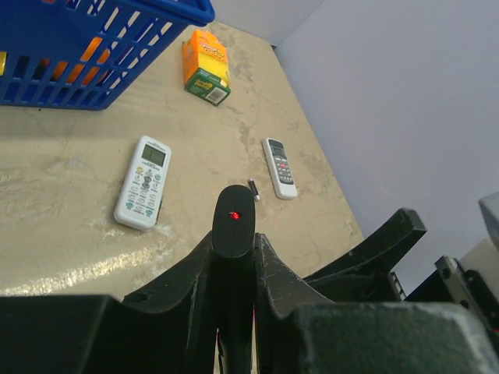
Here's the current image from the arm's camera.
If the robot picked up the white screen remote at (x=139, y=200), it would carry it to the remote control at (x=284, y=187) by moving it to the right in the frame.
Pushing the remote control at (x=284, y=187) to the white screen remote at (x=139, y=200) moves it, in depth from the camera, closer
